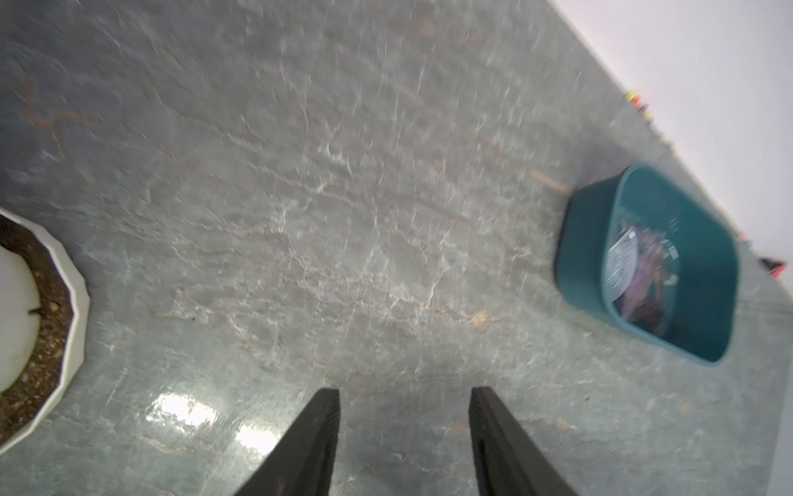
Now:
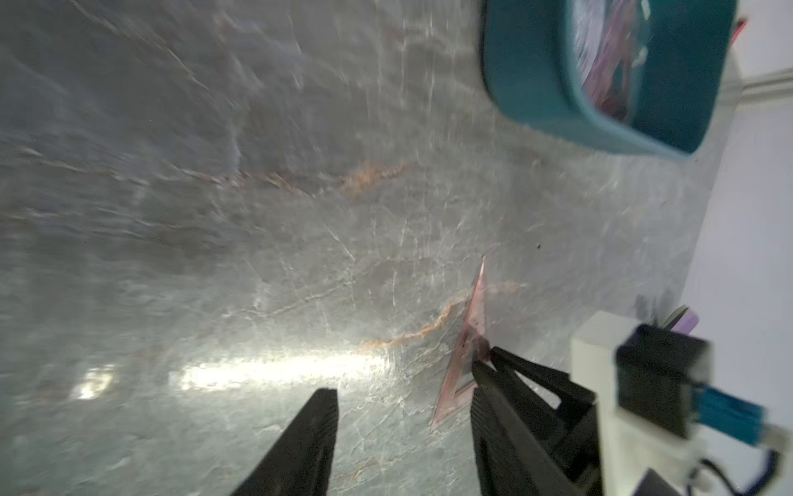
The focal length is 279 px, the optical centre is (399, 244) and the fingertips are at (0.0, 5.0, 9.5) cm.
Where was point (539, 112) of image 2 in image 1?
[588, 308]
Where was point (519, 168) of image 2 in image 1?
[575, 335]
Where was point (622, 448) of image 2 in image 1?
out of view
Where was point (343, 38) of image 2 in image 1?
[486, 252]
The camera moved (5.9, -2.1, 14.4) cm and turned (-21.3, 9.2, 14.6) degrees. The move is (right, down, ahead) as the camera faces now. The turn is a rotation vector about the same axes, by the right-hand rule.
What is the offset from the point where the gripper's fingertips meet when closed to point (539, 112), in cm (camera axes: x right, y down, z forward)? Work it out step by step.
Match in image 1: (588, 308)
Lens distortion: small, but non-square pixels can throw off triangulation
Estimated depth ~ 17.4 cm
Right of the camera ~ 8.8 cm
Down from the camera ~ -7.7 cm
From the fingertips = (right, down, depth) - fingertips = (8.8, -7.7, 17.4) - (0.0, 5.0, 9.5) = (8.8, -12.7, 7.9) cm
Between the fingers? no
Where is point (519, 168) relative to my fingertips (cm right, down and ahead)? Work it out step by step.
Match in image 1: (575, 335)
Lens distortion: small, but non-square pixels can throw off triangulation
Estimated depth ~ 22.5 cm
Right of the camera ~ 9.7 cm
Down from the camera ~ -5.8 cm
From the fingertips = (right, down, depth) - fingertips = (9.7, -5.8, 22.5) - (0.0, 5.0, 9.5) = (9.7, -10.8, 13.0) cm
Between the fingers? no
